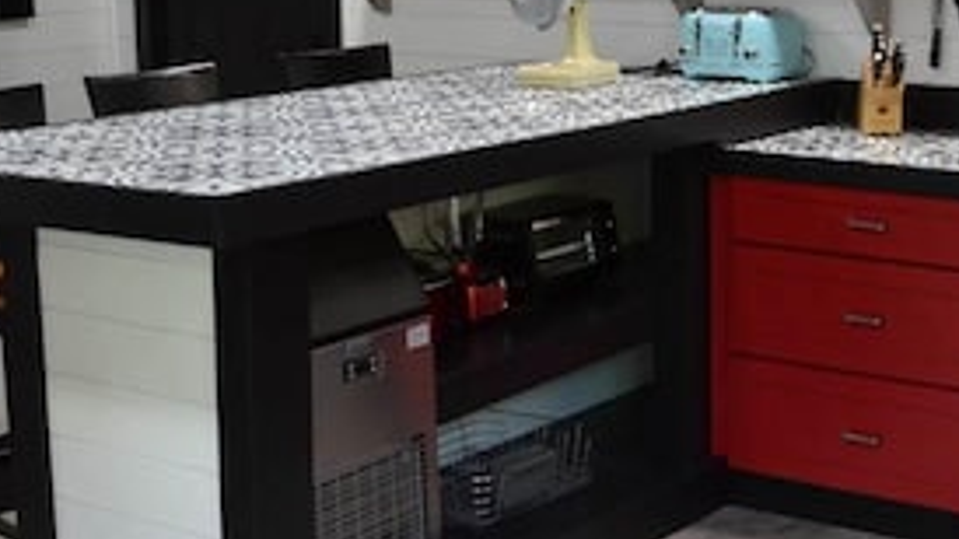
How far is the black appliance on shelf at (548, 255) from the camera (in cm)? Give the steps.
Edges: (476, 248), (620, 248)
True span: about 35.8 cm
Span in the image = 620 - 476 = 144 px
Focal length: about 1750 px
Distance from the camera = focal length * true span / span in the image = 1750 * 35.8 / 144 = 435.1 cm
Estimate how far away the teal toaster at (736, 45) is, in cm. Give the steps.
Edges: (678, 45), (809, 46)
True span: about 35.6 cm
Span in the image = sqrt((809 - 678)^2 + (46 - 45)^2) = 131 px
Distance from the camera = focal length * true span / span in the image = 1750 * 35.6 / 131 = 475.6 cm
